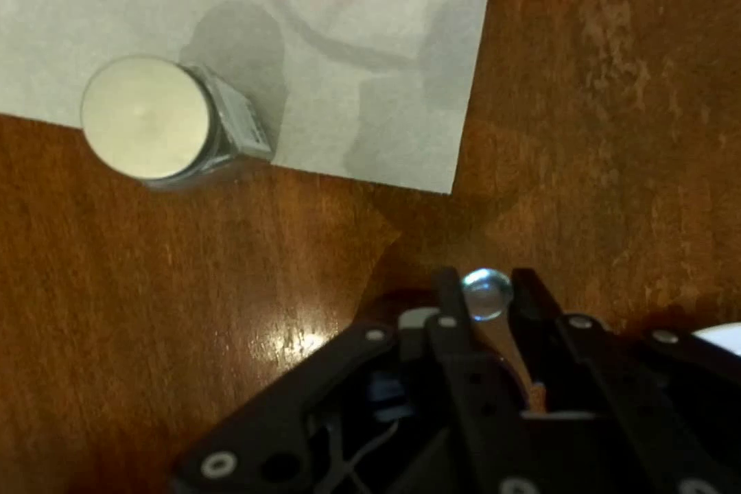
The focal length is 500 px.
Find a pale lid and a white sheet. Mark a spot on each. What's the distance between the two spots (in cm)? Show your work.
Pale lid: pixel (146, 116), depth ≈ 17.3 cm
White sheet: pixel (387, 130), depth ≈ 28.4 cm
Offset across the image ≈ 8.5 cm
Depth offset = 28.4 - 17.3 = 11.1 cm
Total distance = √(offset across the image² + depth offset²) = √(8.5² + 11.1²) = 14.0 cm
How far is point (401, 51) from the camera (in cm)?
27.9
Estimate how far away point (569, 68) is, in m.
0.288
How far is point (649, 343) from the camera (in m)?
0.119
